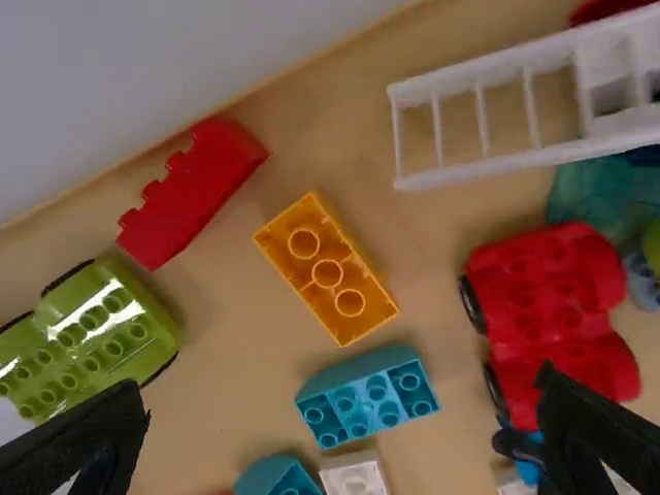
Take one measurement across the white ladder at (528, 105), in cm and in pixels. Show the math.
Actual size ≈ 4.4 cm
Edges: (515, 46), (543, 166)
Size in pixels = √((543 - 515)² + (166 - 46)²) = 123 px
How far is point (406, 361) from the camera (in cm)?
18.7
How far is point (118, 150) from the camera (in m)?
0.186
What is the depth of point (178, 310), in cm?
20.7
